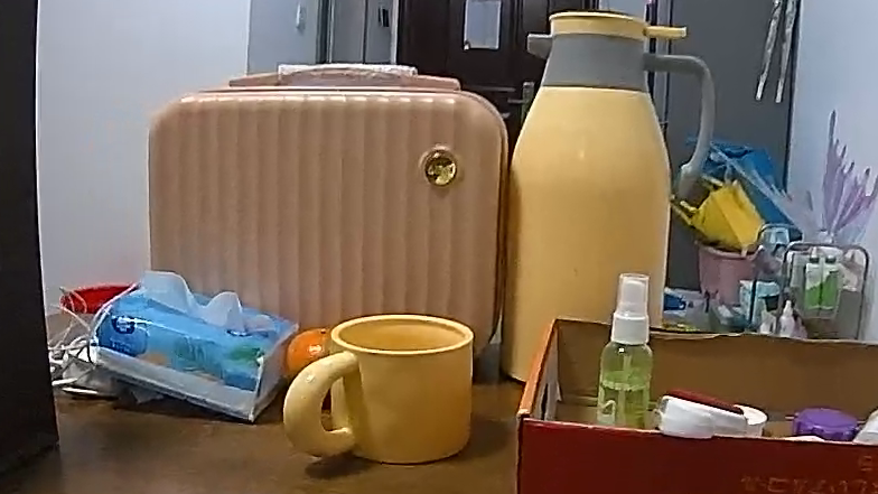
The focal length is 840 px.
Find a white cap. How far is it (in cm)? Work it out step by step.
Pixel: (634, 289)
Edges: (630, 273), (630, 344)
Apparent size = 344 − 273 = 71 px
Actual size ≈ 4.2 cm
Distance from the camera = focal length × actual size ÷ apparent size = 840 × 4.2 ÷ 71 = 49.7 cm
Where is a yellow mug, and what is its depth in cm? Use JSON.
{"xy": [398, 374], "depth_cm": 51.6}
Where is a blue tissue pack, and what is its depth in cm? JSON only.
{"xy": [168, 339], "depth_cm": 56.9}
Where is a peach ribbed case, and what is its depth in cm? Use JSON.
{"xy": [305, 197], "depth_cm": 65.9}
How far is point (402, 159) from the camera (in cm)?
64.9
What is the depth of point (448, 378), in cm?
53.2
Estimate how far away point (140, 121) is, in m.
2.79
